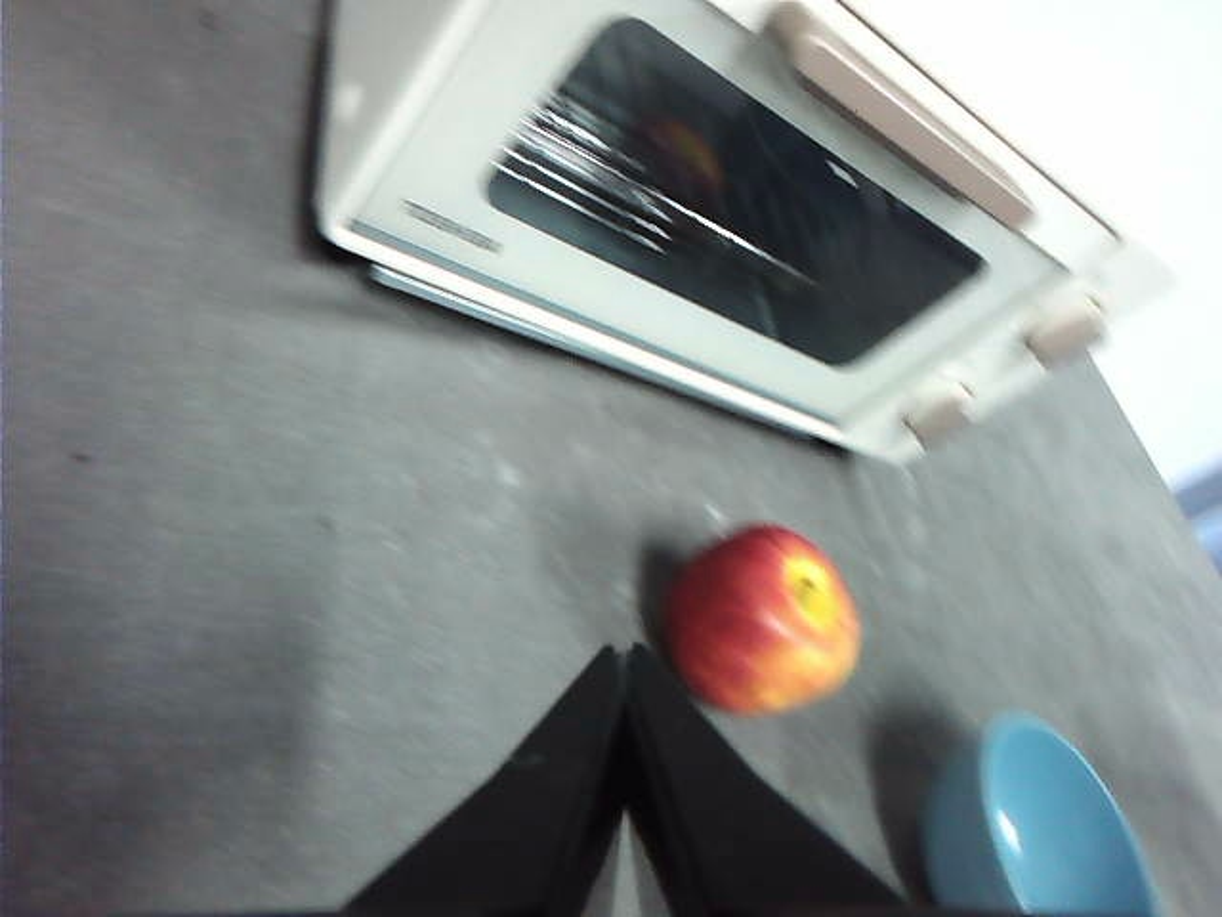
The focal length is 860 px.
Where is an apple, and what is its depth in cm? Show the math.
Pixel: (760, 616)
Endpoints: (718, 543), (798, 704)
Span in the image = sqrt((798 - 718)^2 + (704 - 543)^2) = 180 px
Actual span ≈ 7.0 cm
Distance = focal length * actual span / span in the image = 860 * 7.0 / 180 = 33.4 cm
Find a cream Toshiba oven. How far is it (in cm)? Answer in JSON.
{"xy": [787, 144], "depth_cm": 32.8}
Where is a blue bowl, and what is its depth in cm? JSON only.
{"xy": [1028, 831], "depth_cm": 43.3}
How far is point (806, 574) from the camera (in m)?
0.349
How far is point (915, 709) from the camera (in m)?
0.462
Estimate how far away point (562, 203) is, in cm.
33.6
